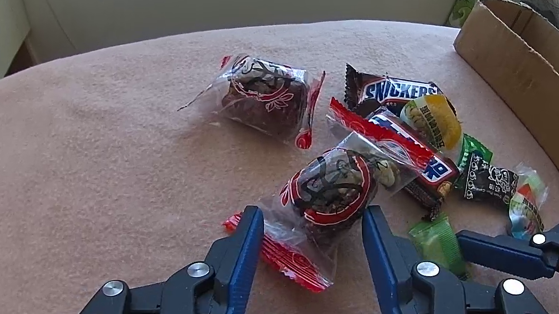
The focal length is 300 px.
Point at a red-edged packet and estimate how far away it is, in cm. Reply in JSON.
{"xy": [271, 97], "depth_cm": 14.4}
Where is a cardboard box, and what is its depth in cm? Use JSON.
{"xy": [519, 53], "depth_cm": 19.3}
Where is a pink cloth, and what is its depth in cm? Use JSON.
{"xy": [74, 179], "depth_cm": 11.9}
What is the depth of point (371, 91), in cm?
18.2
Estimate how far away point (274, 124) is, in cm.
15.0
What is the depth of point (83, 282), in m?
0.091
